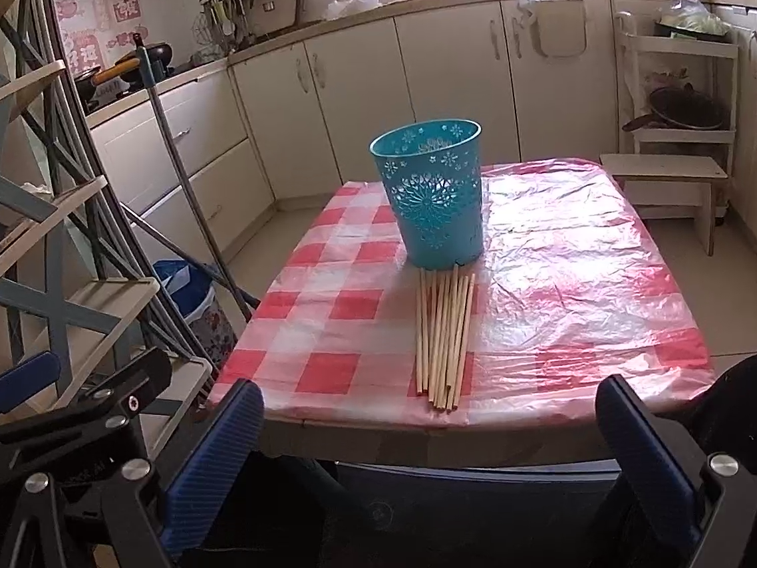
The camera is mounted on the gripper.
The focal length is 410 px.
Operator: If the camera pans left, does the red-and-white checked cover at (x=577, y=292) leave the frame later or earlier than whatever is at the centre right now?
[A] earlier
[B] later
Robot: A
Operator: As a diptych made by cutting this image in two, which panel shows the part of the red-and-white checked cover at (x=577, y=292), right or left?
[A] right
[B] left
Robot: A
